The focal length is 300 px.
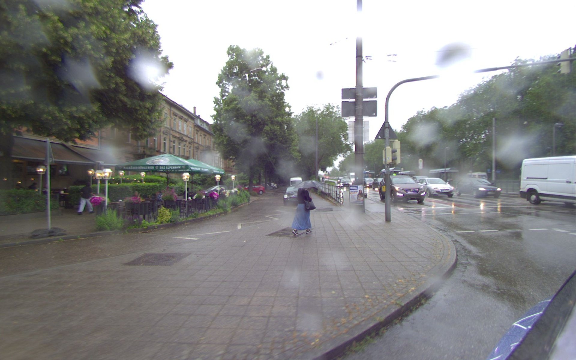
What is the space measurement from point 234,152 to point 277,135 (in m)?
5.86

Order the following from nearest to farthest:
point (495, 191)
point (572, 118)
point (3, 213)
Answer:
point (3, 213), point (495, 191), point (572, 118)

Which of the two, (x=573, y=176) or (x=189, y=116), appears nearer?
(x=573, y=176)

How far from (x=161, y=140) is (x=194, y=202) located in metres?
28.6

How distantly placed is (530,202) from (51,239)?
21594 millimetres

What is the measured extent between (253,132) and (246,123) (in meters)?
3.74

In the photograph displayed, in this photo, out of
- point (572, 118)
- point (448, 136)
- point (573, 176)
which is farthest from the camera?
point (448, 136)

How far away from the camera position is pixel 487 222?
10.0 m

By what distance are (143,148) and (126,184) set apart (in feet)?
50.9

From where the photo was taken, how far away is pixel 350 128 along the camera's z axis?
587 inches

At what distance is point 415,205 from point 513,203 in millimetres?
4875

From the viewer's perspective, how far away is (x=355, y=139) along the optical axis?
14.8 meters

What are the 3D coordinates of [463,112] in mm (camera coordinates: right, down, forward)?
(39994, -13817, 66562)

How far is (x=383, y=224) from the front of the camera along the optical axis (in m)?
10.1

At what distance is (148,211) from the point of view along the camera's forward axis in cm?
1323

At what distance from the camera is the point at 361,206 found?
46.6 feet

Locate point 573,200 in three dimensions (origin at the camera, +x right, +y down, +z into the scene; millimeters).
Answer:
(13371, 1055, 13764)

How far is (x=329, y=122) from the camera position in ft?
219

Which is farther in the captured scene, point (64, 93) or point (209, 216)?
point (209, 216)

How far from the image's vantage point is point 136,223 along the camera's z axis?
1144 centimetres

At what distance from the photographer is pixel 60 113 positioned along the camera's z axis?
1125 centimetres

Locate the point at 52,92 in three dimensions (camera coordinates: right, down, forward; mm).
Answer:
(-9180, -3214, 11819)

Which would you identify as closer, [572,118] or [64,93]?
[64,93]
